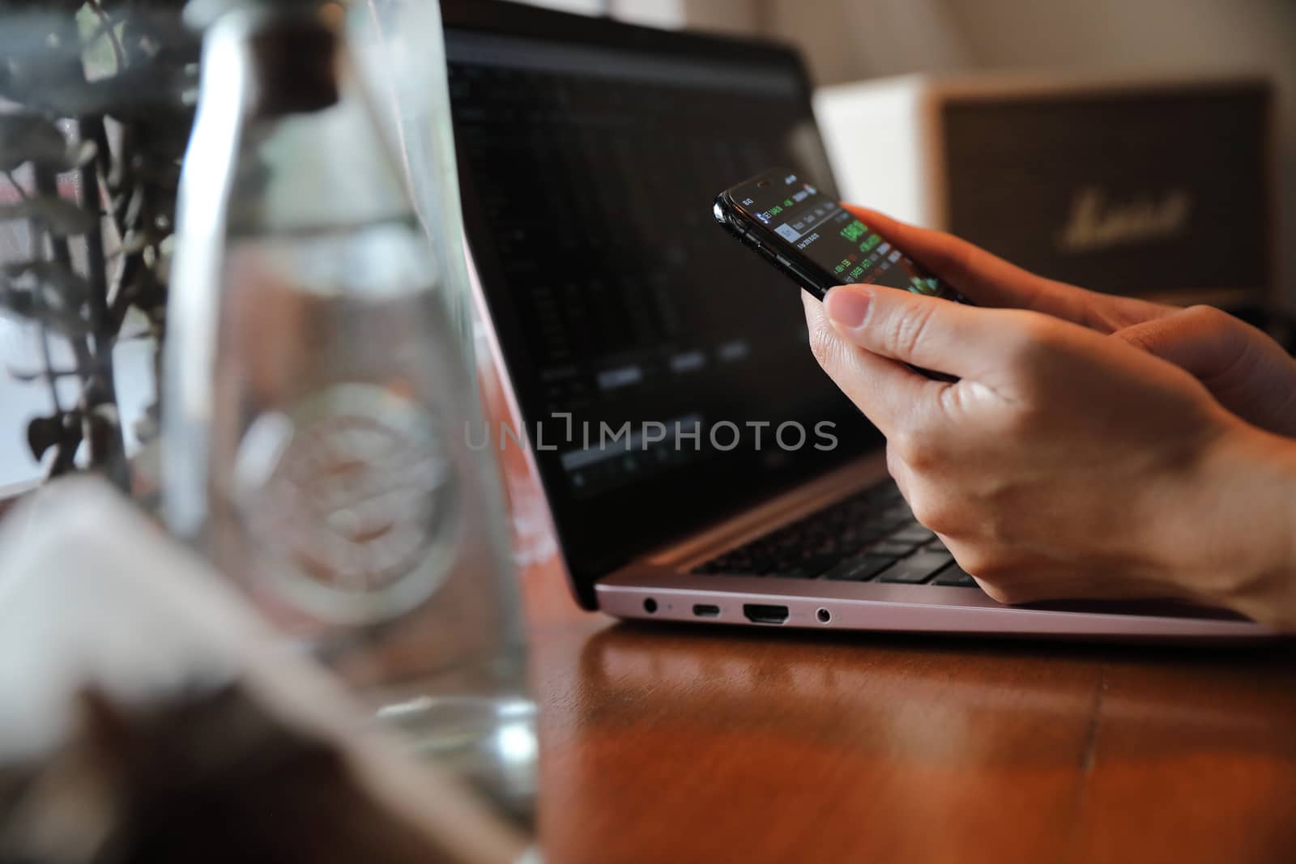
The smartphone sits 26.6 inches from the camera.
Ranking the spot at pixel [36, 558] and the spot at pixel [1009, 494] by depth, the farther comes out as the spot at pixel [1009, 494].
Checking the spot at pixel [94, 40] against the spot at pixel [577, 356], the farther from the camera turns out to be the spot at pixel [577, 356].
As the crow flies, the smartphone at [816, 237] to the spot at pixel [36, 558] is 13.2 inches.
